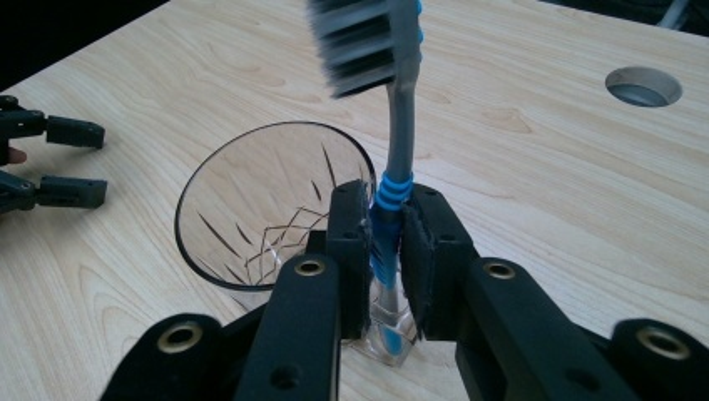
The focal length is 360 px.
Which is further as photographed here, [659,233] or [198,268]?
[659,233]

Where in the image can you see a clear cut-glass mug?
[271,211]

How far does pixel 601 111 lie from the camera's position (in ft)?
0.884

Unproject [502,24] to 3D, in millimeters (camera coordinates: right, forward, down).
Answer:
(144, 351, -171)

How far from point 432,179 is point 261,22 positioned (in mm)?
302

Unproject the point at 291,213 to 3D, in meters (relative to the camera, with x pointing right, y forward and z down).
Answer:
(-0.036, 0.209, 0.007)

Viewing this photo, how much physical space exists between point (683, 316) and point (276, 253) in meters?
0.216

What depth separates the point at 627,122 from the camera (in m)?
0.260

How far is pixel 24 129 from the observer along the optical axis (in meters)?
0.290

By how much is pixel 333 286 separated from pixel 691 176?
27.1cm

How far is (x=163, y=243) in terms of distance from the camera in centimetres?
25.6

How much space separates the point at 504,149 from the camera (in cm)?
26.1

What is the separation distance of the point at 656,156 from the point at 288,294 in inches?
11.00

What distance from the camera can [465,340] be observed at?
0.076 metres

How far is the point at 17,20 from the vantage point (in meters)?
0.516

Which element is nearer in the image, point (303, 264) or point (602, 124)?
point (303, 264)

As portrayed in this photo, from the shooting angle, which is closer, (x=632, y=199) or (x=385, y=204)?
(x=385, y=204)

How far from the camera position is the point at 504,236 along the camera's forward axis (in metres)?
0.222
